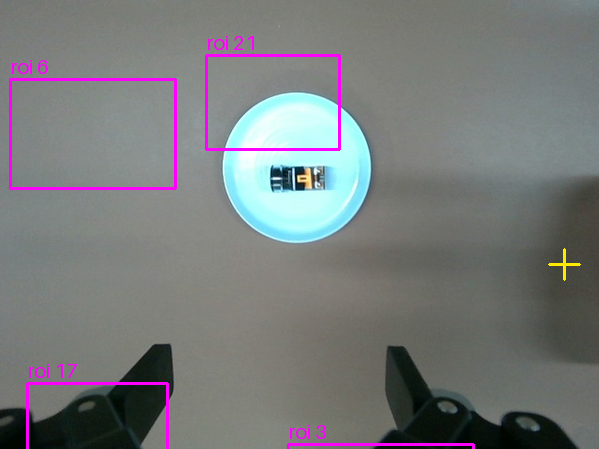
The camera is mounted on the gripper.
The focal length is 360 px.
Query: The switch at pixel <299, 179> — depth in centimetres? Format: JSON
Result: {"answer_cm": 43.8}
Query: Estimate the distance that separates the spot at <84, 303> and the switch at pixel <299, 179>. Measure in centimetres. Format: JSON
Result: {"answer_cm": 36.2}
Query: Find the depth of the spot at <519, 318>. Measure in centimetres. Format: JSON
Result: {"answer_cm": 49.0}
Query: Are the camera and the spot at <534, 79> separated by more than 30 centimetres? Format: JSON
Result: {"answer": true}
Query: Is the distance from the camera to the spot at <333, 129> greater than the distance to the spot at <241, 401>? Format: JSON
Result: {"answer": false}
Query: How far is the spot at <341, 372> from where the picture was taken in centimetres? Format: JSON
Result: {"answer_cm": 51.7}
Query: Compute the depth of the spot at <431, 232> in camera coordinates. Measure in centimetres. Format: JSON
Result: {"answer_cm": 47.6}
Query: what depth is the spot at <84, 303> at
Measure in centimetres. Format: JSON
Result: {"answer_cm": 51.9}
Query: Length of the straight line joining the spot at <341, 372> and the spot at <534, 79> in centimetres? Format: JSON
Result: {"answer_cm": 45.5}
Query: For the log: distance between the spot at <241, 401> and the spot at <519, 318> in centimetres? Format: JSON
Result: {"answer_cm": 41.0}
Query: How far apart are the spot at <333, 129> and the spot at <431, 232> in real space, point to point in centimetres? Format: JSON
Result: {"answer_cm": 18.4}
